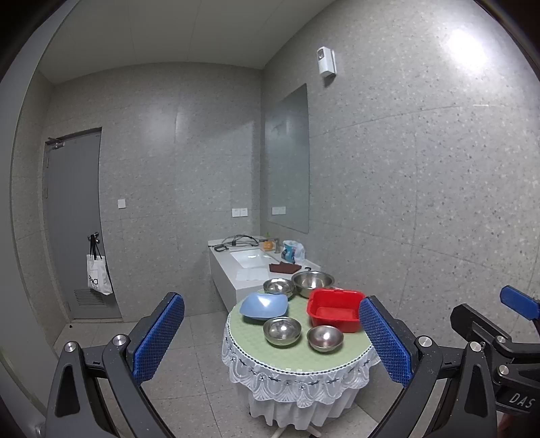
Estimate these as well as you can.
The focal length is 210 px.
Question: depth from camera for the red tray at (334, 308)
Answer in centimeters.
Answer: roughly 81.1 cm

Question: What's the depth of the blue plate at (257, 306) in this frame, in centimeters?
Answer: roughly 78.5 cm

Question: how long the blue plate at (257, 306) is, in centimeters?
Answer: roughly 17.7 cm

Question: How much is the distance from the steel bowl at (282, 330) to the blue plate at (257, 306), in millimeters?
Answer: roughly 178 mm

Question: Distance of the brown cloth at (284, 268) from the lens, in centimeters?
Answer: roughly 145.8 cm

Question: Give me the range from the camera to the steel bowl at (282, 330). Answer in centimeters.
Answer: roughly 63.5 cm

